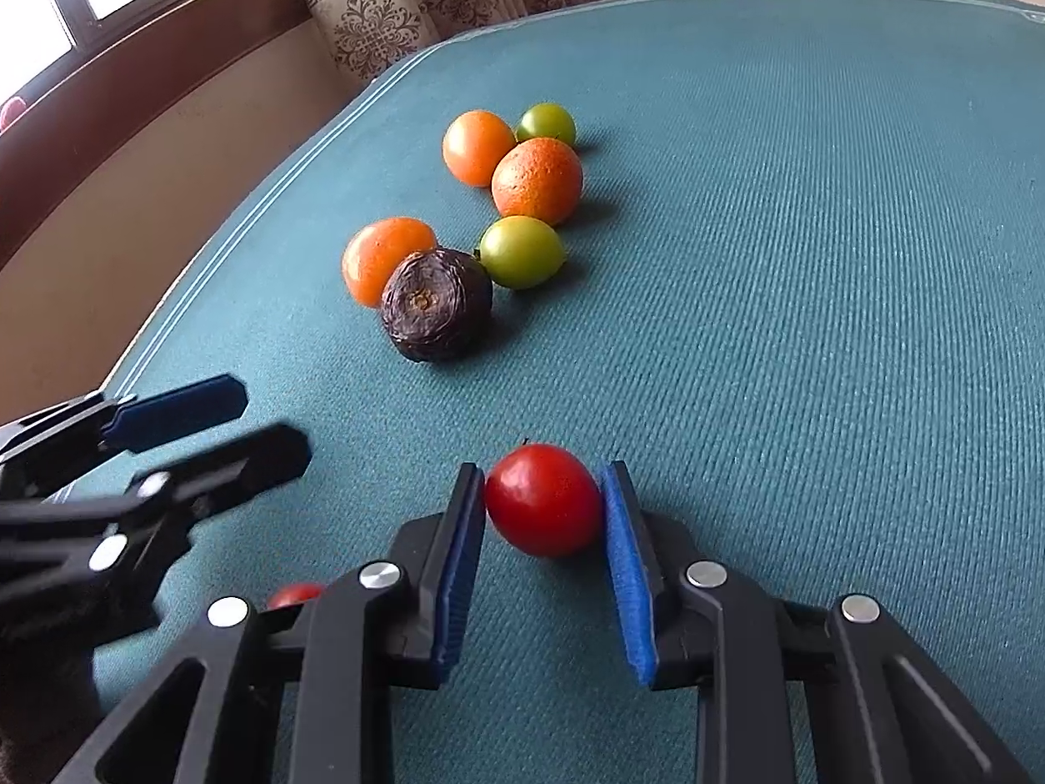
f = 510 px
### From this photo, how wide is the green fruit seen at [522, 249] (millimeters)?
28 millimeters

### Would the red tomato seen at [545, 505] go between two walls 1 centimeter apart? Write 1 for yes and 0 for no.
0

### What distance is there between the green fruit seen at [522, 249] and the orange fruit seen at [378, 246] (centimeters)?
6.0 centimeters

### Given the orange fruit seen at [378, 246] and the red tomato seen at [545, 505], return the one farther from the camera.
the orange fruit

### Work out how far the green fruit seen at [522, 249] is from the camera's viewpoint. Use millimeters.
181 millimeters

